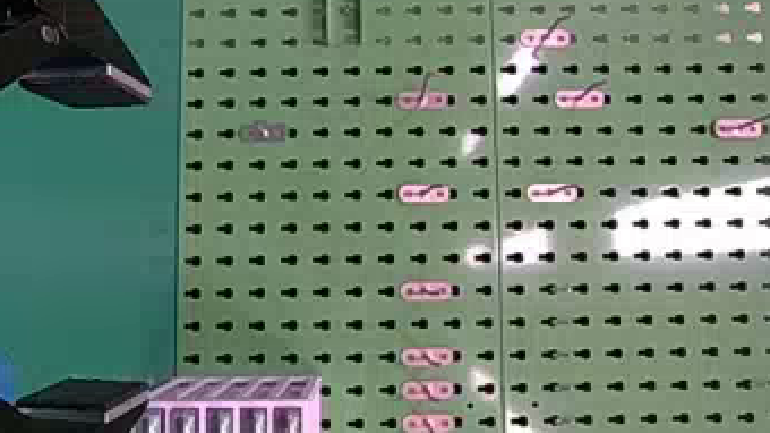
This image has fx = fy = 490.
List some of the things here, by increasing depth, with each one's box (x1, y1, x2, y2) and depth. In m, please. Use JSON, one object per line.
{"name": "pink pegboard hook", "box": [401, 381, 460, 401], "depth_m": 0.744}
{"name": "pink pegboard hook", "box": [401, 347, 460, 367], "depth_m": 0.745}
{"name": "pink pegboard hook", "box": [401, 281, 460, 302], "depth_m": 0.752}
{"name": "pink pegboard hook", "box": [399, 184, 451, 204], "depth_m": 0.760}
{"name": "pink pegboard hook", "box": [528, 184, 582, 204], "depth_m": 0.764}
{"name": "pink pegboard hook", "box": [713, 120, 768, 141], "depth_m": 0.769}
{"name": "pink pegboard hook", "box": [396, 91, 451, 111], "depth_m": 0.771}
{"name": "pink pegboard hook", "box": [555, 88, 607, 109], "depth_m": 0.771}

